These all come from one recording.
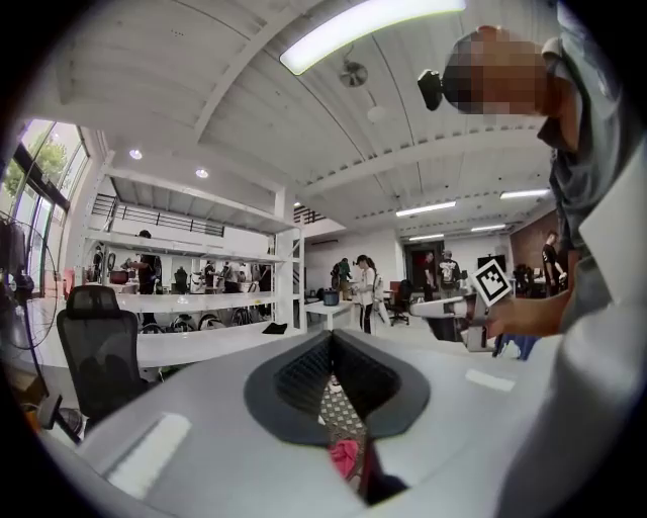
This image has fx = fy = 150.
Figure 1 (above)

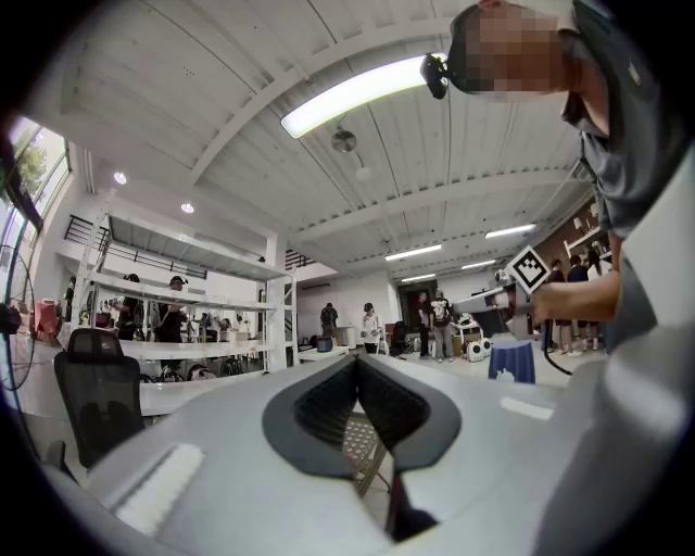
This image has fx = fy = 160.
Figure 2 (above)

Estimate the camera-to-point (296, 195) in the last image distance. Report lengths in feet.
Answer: 6.7 ft
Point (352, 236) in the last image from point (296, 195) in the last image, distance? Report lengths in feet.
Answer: 5.0 ft
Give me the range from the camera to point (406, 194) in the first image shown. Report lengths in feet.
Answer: 9.5 ft
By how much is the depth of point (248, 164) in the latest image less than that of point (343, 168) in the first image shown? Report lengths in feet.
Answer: 2.5 ft
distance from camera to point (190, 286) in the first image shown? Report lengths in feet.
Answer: 14.9 ft
